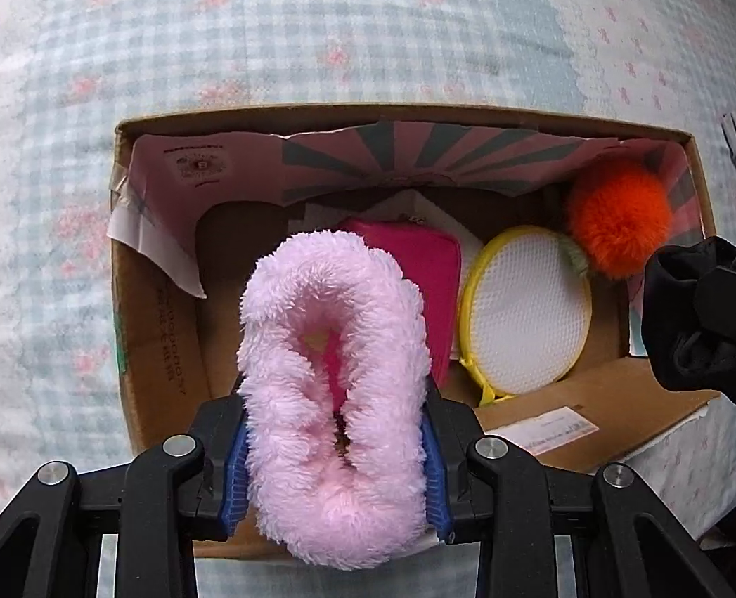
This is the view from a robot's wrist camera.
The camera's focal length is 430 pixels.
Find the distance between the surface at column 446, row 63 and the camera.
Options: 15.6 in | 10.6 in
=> 10.6 in
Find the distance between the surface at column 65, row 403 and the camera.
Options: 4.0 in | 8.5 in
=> 8.5 in
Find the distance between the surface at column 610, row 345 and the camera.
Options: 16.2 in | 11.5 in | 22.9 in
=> 11.5 in
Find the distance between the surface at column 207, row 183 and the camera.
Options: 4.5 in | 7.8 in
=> 7.8 in
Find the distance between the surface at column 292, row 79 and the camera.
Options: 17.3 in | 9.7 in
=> 9.7 in
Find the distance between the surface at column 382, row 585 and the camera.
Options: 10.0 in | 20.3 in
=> 10.0 in
